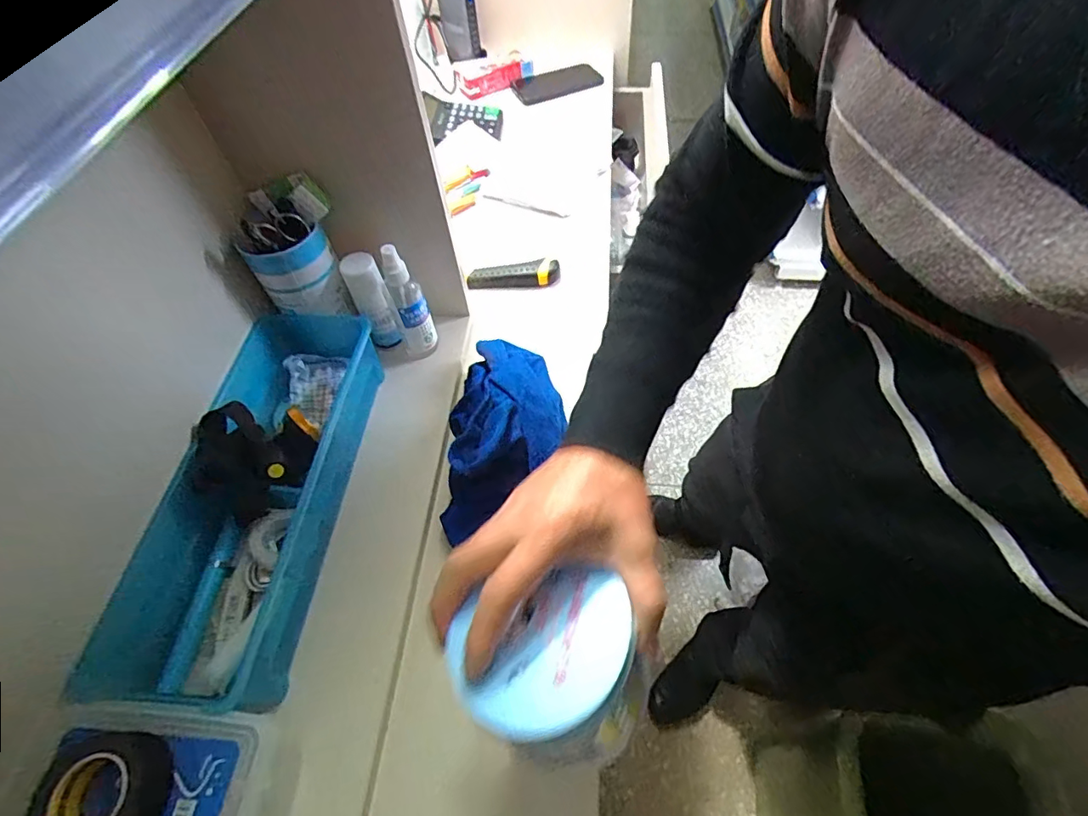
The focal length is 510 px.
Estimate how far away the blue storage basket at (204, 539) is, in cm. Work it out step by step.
Edges: (363, 319), (163, 704)
Real size parallel to the image plane ≈ 38.4 cm
Apparent size = √((363 - 163)² + (704 - 319)²) = 434 px
Distance from the camera = focal length · real size / apparent size = 510 · 38.4 / 434 = 45.1 cm
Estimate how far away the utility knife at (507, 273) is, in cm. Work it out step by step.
Edges: (466, 277), (560, 272)
Real size parallel to the image plane ≈ 12.0 cm
Apparent size = √((560 - 466)² + (277 - 272)²) = 94 px
Distance from the camera = focal length · real size / apparent size = 510 · 12.0 / 94 = 65.1 cm
